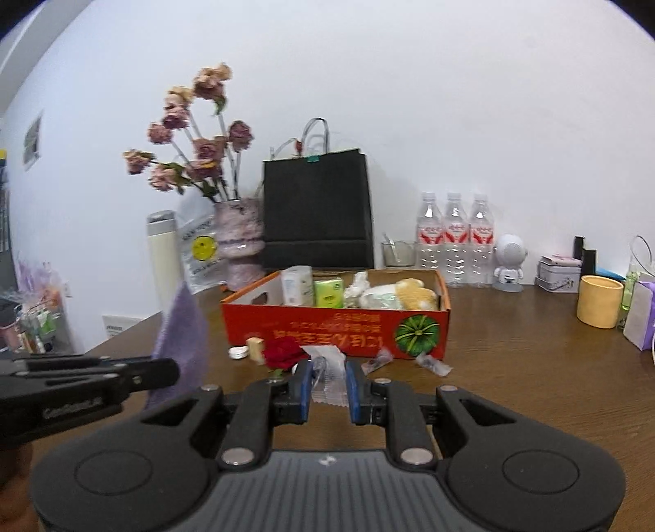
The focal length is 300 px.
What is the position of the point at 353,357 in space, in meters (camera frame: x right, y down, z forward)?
(0.033, 0.083, 0.402)

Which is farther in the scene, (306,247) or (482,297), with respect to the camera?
(306,247)

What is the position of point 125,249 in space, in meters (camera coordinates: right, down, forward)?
(-0.790, -0.177, 0.985)

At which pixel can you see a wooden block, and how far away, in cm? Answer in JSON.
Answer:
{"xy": [256, 348], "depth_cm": 39.8}

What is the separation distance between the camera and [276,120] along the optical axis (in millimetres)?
712

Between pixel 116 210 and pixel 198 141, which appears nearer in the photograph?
pixel 198 141

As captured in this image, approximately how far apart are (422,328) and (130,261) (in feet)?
3.61

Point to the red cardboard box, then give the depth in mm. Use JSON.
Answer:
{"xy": [339, 327], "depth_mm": 393}

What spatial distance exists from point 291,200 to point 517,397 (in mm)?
590

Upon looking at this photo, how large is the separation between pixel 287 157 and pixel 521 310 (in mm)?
632

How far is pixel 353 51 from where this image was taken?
0.60m

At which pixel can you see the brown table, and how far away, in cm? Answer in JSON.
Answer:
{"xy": [532, 388], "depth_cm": 28.1}

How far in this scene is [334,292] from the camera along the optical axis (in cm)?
54.1

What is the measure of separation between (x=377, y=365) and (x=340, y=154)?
457 millimetres

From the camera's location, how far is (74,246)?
3.599ft

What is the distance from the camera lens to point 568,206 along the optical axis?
576 mm

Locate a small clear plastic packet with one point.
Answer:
(327, 368)

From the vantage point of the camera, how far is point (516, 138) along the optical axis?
569mm

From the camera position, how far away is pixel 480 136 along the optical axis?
1.957 feet

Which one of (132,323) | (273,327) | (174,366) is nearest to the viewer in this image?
(174,366)

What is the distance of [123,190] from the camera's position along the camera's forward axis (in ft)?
2.99
